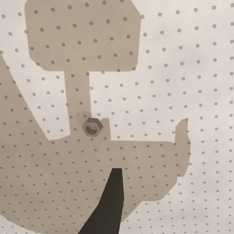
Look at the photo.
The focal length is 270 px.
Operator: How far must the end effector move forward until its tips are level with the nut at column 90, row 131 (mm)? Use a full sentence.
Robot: The approach-axis offset between the TCP and the nut at column 90, row 131 is 87mm.
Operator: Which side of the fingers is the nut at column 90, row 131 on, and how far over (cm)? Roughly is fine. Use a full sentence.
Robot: The side-to-side move that centers the gripper on the nut at column 90, row 131 is 6cm to the left.
